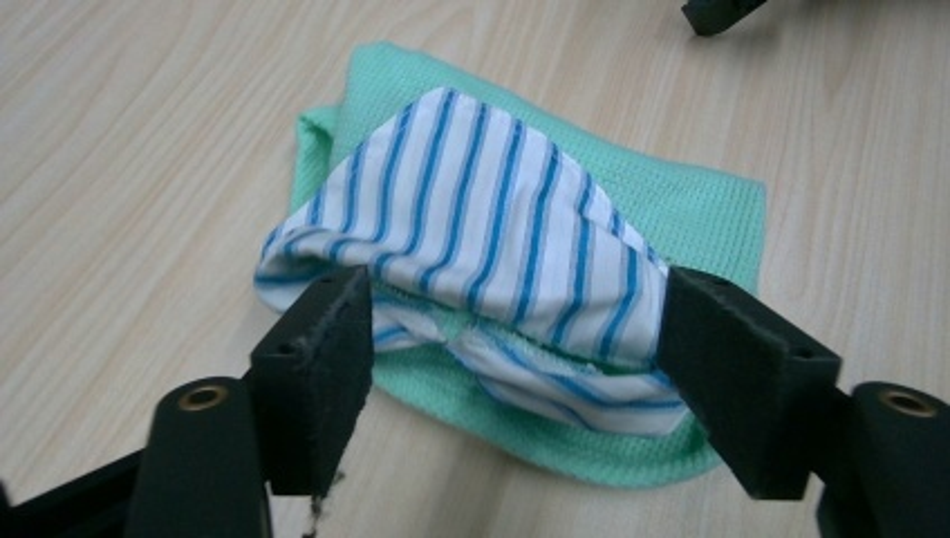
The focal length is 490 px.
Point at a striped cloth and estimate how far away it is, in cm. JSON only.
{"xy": [516, 272], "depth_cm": 13.9}
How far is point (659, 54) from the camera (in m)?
0.224
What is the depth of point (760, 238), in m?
0.181
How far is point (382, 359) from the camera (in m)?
0.159
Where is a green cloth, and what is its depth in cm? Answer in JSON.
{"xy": [693, 207], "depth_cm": 18.2}
